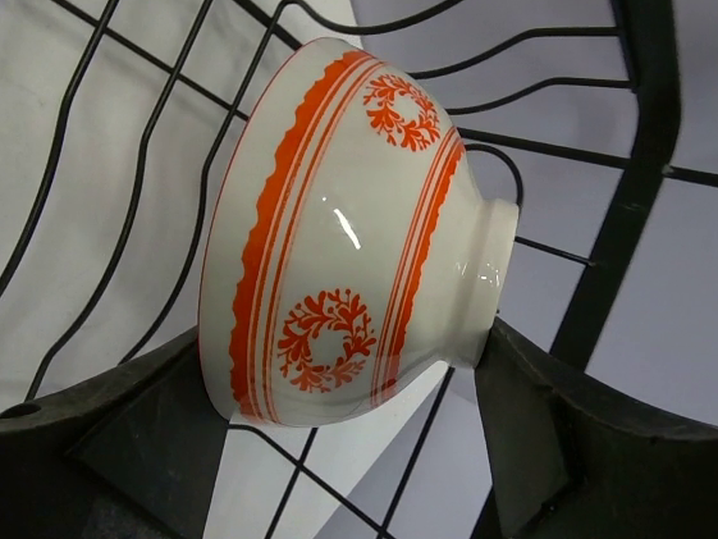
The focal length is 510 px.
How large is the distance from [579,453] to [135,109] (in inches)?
7.14

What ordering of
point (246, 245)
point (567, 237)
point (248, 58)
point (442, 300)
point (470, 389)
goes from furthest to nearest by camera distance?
point (470, 389), point (567, 237), point (248, 58), point (442, 300), point (246, 245)

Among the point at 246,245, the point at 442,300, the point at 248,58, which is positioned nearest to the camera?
the point at 246,245

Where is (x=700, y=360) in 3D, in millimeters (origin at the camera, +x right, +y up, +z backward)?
(172, -46, -247)

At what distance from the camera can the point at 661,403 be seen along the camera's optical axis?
28.8cm

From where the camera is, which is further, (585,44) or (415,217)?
(585,44)

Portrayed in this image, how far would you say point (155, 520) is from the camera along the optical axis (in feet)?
0.31

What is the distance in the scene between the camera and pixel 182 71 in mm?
193

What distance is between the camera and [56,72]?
16.3 centimetres

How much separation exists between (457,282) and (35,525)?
0.290ft

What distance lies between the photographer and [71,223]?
7.13 inches

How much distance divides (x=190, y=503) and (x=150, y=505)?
0.02 m

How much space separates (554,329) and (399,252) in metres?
0.24

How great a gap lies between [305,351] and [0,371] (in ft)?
0.46

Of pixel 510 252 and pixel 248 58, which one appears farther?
pixel 248 58

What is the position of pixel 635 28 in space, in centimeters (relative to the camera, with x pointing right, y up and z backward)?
(7.8, 6.8, -13.7)

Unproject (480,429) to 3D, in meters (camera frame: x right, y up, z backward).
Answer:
(0.108, -0.142, -0.446)

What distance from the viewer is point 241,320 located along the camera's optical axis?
101 millimetres

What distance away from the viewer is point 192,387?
4.40 inches

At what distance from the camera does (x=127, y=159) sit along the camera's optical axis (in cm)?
18.8

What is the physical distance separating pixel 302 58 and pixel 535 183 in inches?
6.57

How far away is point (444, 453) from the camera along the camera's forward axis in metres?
0.44

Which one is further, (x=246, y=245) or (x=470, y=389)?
(x=470, y=389)
